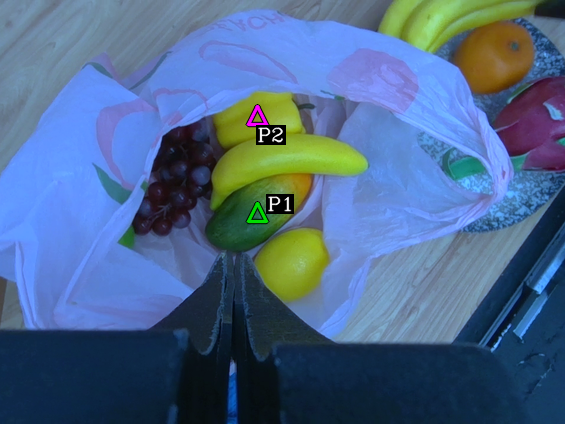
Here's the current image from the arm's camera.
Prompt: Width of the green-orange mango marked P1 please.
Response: 54mm

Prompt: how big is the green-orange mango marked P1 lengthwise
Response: 110mm

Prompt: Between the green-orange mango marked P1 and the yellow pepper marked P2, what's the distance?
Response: 92mm

